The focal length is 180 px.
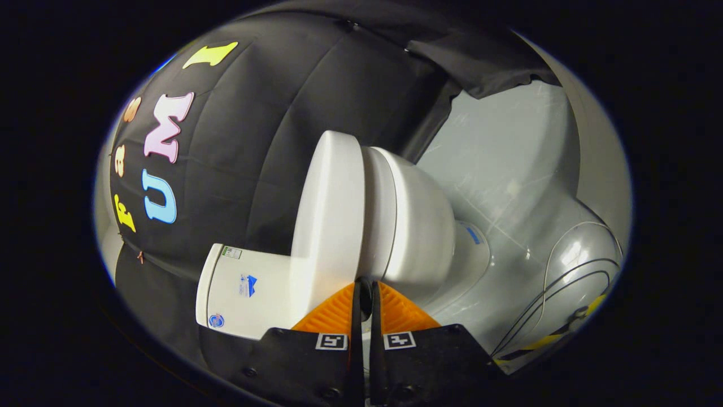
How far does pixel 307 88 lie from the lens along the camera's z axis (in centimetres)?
53.6

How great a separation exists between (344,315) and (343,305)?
0.013 metres

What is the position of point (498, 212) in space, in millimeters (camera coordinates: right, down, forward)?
(450, 24, 501)

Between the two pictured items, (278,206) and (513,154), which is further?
(278,206)

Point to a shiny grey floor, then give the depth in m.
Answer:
(508, 169), 0.502 m

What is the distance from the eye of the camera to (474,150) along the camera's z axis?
2.231ft

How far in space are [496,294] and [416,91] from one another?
1020 millimetres

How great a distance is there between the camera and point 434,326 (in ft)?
0.245

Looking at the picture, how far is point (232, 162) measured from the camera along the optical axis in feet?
1.881

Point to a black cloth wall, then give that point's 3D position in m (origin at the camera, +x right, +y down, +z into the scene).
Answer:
(271, 141), at (-0.378, -0.295, 0.605)

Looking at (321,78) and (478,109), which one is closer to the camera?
(321,78)

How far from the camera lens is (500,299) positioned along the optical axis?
13.52 inches

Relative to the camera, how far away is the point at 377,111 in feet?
2.311

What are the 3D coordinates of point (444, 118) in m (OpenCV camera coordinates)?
(0.453, -0.591, 0.872)

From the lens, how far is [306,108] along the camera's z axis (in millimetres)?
586

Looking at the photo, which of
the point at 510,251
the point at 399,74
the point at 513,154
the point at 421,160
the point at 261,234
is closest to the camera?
the point at 510,251

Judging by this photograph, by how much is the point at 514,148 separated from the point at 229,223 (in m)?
1.296

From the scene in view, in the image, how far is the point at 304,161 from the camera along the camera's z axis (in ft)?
2.323

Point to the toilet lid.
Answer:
[330, 215]

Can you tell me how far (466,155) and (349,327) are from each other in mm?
858
